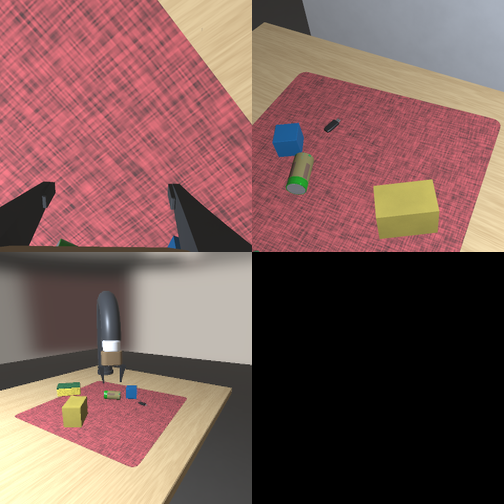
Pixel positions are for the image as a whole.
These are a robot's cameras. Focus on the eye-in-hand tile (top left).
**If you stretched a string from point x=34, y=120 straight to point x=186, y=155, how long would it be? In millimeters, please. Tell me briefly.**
That's roughly 108 mm.

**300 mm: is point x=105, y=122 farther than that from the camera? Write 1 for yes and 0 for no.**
0

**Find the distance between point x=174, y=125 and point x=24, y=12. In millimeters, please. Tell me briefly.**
About 119 mm apart.

